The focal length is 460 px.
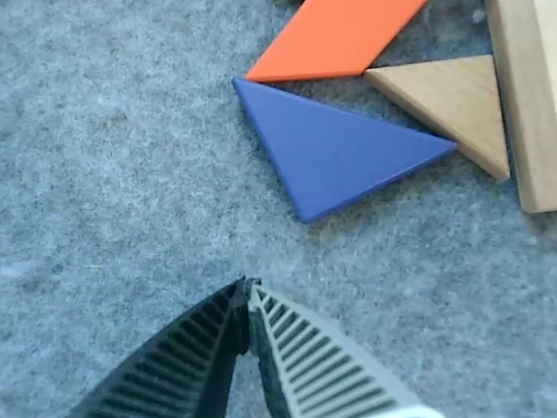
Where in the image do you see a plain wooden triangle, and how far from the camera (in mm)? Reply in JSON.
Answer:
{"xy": [454, 100], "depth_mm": 126}

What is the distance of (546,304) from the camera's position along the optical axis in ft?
0.41

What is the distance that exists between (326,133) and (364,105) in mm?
18

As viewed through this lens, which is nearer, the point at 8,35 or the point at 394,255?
the point at 394,255

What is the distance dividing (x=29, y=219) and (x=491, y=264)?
0.14 metres

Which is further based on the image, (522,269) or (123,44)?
(123,44)

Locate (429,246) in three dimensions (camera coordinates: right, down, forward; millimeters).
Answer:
(42, 11, 130)

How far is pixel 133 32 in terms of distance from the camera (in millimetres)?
147

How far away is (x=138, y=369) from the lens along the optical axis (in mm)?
92

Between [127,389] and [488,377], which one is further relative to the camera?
[488,377]

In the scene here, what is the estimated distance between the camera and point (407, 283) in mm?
130

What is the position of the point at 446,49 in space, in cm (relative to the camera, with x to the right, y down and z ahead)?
(4.8, -4.6, 13.7)

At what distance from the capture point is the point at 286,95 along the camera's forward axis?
13.0 cm

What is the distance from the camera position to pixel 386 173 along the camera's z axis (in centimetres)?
12.5

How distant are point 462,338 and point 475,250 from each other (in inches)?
0.95

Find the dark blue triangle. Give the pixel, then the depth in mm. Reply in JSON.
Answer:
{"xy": [343, 151], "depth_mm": 126}

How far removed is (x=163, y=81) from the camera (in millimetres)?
144

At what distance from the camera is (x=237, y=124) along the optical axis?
0.14 metres

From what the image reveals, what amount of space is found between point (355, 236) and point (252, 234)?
0.098ft
